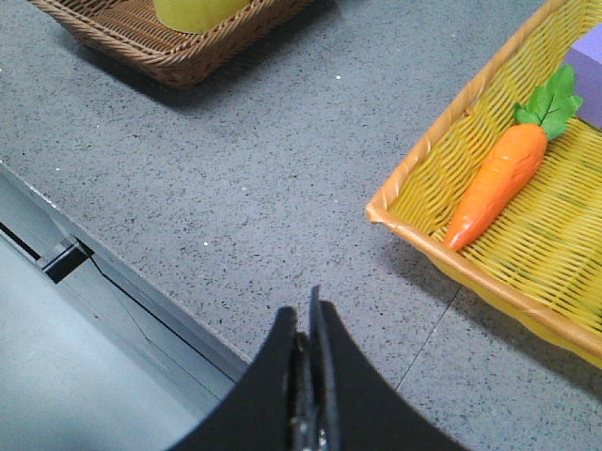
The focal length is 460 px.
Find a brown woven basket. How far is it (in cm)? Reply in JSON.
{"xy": [176, 60], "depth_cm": 40.7}
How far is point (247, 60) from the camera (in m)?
0.51
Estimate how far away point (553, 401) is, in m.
0.29
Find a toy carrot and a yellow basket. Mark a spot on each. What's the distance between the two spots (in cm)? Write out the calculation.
Toy carrot: pixel (513, 162), depth ≈ 36.1 cm
Yellow basket: pixel (533, 265), depth ≈ 34.4 cm
Gap across the image ≈ 7.9 cm
Depth gap = 36.1 − 34.4 = 1.7 cm
Straight-line distance = √(gap across the image² + depth gap²) = √(7.9² + 1.7²) = 8.1 cm
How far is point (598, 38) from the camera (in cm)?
39.8
